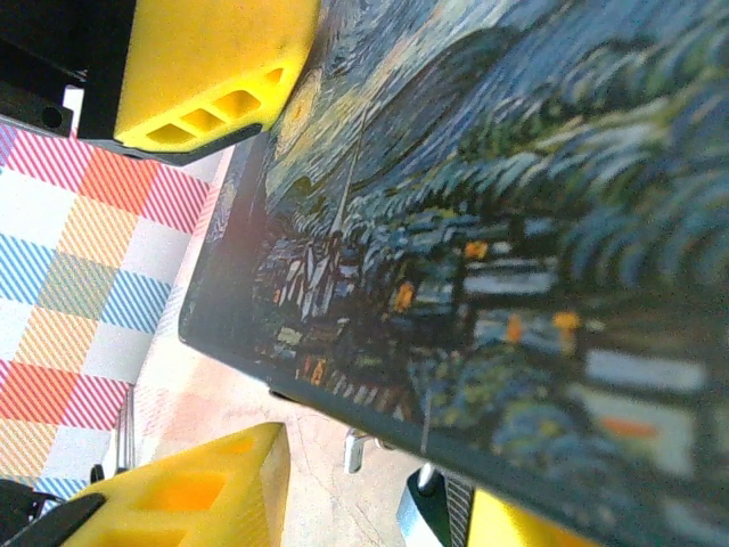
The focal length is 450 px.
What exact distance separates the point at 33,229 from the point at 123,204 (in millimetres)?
121

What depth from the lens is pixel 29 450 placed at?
67.2 centimetres

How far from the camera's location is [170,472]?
0.070 metres

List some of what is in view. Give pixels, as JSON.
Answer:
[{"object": "padlock", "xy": [423, 513]}]

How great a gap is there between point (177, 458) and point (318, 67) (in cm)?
8.9

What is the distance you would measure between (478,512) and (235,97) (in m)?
0.106

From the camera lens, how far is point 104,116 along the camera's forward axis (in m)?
0.121

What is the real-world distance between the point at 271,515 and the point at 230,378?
0.252 m

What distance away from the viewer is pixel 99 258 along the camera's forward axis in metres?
0.670

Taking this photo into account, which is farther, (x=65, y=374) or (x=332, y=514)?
(x=65, y=374)

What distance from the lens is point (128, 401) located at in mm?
678

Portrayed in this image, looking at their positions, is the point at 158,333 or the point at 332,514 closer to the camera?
the point at 332,514

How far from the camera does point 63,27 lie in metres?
0.123

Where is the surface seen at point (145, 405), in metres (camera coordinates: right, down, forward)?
(-0.266, 0.162, 0.552)

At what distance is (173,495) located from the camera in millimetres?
71

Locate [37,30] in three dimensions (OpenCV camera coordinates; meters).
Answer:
(-0.085, -0.065, 0.117)

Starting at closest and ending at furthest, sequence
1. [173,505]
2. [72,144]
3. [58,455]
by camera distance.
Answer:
[173,505]
[72,144]
[58,455]

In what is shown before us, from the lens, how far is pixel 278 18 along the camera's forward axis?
0.099 m
